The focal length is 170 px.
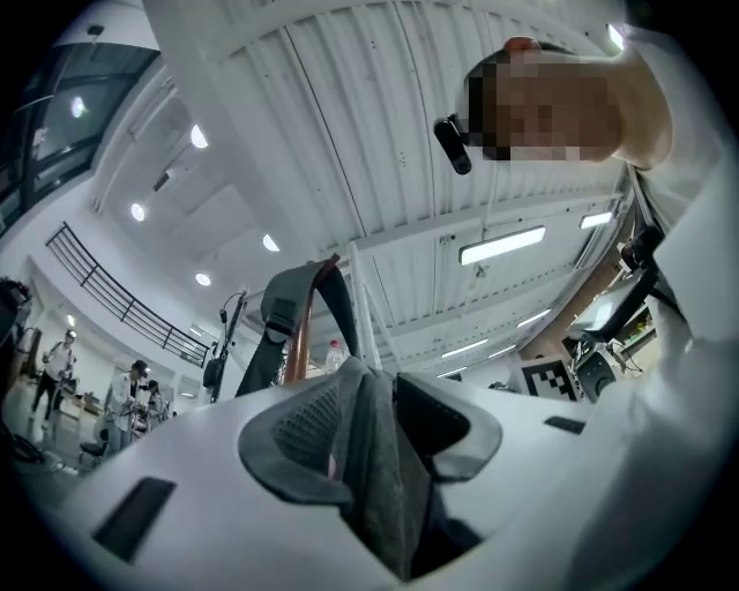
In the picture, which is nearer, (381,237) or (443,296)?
(381,237)

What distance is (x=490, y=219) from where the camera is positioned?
1.480 m

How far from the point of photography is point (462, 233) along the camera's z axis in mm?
1788

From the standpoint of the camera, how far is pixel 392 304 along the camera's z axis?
8.602ft

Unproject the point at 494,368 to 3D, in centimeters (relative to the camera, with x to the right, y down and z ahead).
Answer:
(440.0, 262.4, 506.6)

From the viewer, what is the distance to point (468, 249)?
1524 millimetres

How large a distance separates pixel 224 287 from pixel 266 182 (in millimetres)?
1776

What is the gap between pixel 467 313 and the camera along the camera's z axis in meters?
2.970

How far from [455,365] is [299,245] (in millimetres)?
5918

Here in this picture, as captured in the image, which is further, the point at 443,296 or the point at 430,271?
the point at 443,296

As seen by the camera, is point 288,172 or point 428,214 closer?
point 288,172

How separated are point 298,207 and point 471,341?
498.4 cm

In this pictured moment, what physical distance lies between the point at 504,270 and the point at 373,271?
2.207 m

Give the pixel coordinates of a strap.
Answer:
(288, 306)

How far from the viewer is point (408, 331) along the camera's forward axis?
10.099 ft

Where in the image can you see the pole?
(298,348)

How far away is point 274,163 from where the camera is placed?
1.007 m

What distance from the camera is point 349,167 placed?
115.8cm

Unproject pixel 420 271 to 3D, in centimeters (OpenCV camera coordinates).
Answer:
(66.3, -28.7, 217.3)
